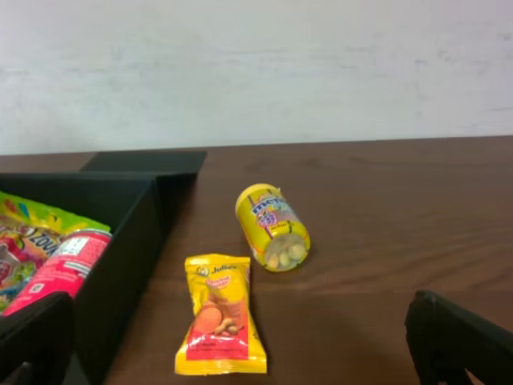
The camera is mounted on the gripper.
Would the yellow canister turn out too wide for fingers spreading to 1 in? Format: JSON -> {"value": true}
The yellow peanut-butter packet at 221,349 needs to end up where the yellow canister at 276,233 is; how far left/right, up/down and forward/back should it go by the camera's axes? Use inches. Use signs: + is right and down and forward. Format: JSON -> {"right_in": 1.8, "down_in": -3.0, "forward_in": 2.4}
